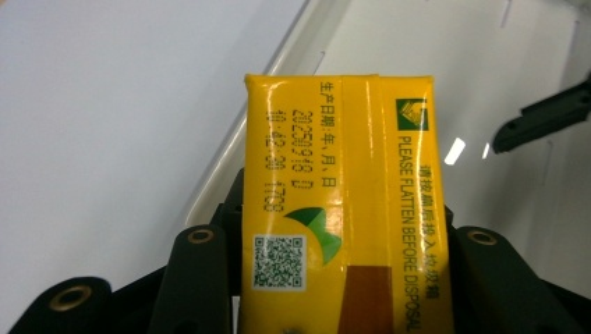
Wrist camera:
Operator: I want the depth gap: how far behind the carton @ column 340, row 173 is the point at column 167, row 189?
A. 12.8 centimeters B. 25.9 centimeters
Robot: A
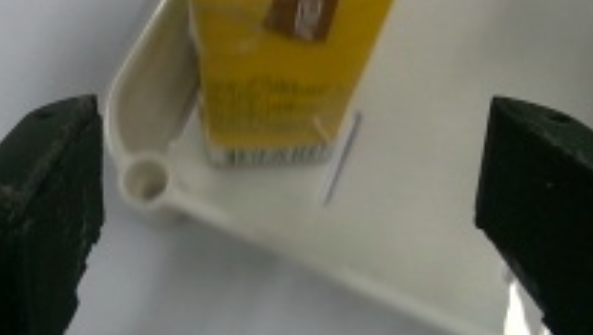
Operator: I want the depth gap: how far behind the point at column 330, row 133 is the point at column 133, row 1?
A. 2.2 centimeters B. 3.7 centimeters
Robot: B
